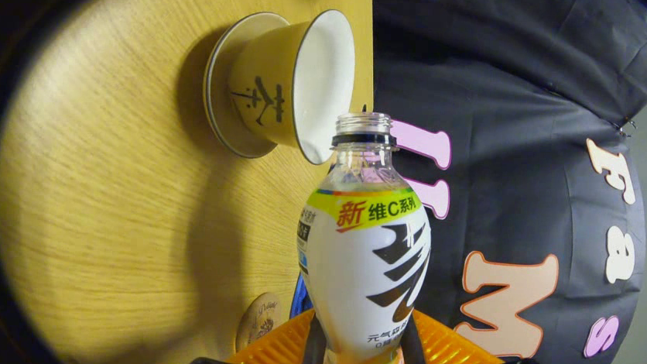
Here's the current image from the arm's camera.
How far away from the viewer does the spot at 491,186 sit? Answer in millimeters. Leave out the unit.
580
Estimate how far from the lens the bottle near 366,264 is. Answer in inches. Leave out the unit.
3.2
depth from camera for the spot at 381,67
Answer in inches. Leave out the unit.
27.1
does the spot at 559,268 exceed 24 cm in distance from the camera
yep
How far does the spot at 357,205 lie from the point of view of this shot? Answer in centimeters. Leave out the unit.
8.6
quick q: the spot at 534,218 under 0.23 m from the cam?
nope
